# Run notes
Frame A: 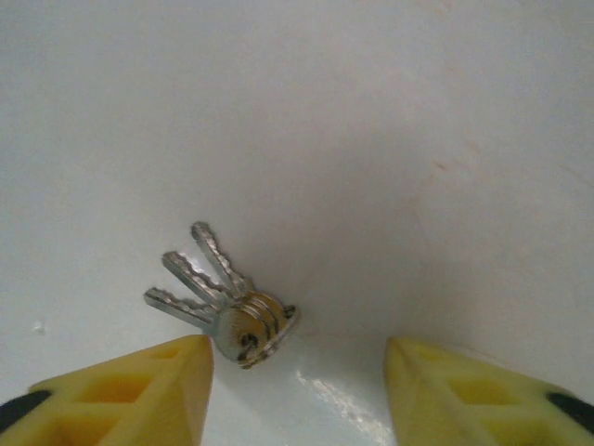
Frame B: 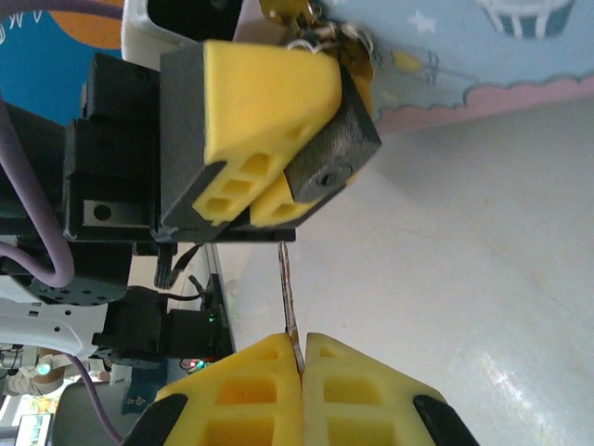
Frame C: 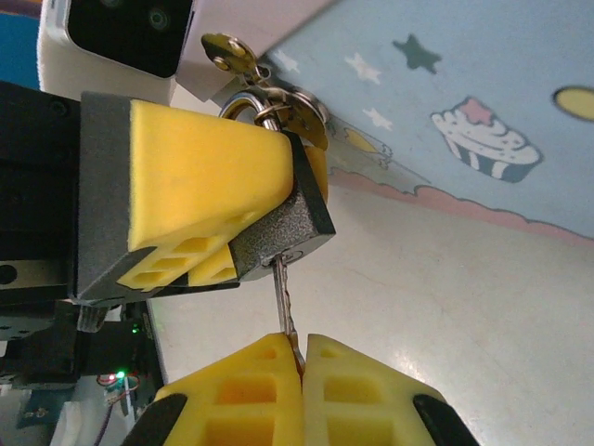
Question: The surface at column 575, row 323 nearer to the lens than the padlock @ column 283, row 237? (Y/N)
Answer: N

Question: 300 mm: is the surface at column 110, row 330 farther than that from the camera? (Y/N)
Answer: Y

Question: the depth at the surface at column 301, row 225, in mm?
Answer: about 88 mm

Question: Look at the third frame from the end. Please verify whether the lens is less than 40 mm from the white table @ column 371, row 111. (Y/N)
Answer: N

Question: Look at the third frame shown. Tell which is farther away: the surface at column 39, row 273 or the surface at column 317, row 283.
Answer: the surface at column 317, row 283

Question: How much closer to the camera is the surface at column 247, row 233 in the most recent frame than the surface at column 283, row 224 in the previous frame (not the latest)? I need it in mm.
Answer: 52 mm

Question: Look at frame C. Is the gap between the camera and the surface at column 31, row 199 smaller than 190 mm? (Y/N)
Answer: Y

